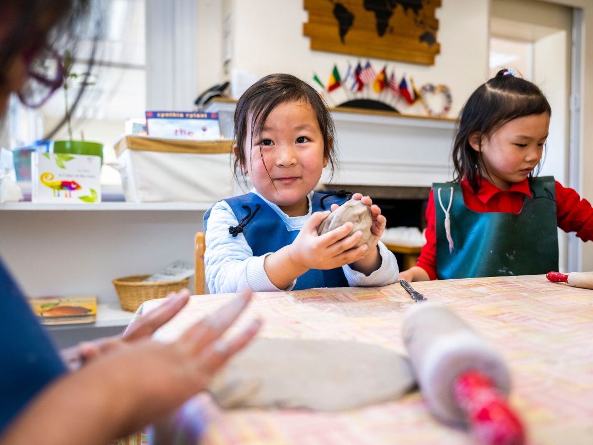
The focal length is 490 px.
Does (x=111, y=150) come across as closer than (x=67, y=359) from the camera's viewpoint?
No

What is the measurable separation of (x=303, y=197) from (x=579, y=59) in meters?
3.32

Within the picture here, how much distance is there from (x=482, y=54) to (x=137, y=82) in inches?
76.4

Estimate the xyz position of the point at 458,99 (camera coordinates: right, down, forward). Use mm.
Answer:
(927, -703, 2788)

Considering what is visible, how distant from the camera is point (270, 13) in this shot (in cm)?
238

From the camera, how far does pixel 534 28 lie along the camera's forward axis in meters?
3.48

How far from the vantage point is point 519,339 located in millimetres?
507

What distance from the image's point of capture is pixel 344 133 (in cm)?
249

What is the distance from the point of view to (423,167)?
2.70 metres

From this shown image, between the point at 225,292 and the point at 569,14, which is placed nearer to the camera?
the point at 225,292

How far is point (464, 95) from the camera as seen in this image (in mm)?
2794

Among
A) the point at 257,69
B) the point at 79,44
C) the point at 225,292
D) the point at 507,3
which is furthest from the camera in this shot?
the point at 507,3

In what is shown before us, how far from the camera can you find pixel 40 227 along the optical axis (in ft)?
6.51

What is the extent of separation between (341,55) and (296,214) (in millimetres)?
1662

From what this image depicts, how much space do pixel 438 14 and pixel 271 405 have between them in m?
2.86

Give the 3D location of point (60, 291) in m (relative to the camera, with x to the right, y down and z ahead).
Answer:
(-0.99, 0.29, 2.04)

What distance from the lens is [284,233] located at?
1089 millimetres

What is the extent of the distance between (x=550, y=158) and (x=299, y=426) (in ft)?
12.9

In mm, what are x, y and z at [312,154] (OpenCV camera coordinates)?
(34, -143, 1025)

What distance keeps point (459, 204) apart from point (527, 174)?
8.2 inches

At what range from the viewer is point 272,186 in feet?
3.43

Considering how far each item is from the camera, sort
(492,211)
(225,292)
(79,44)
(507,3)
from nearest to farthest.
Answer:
1. (79,44)
2. (225,292)
3. (492,211)
4. (507,3)
